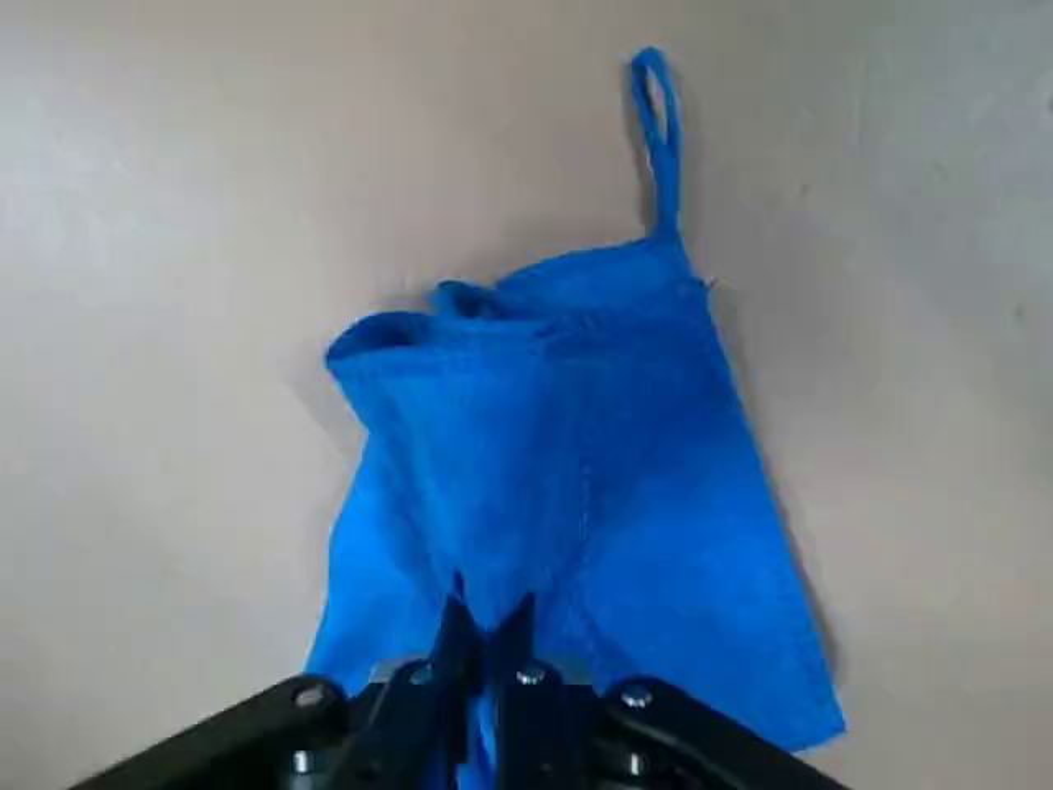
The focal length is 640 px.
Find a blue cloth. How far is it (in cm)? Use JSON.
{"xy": [561, 453], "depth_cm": 13.7}
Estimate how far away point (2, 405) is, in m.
0.19
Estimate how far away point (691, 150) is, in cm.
16.1
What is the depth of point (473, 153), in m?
0.17
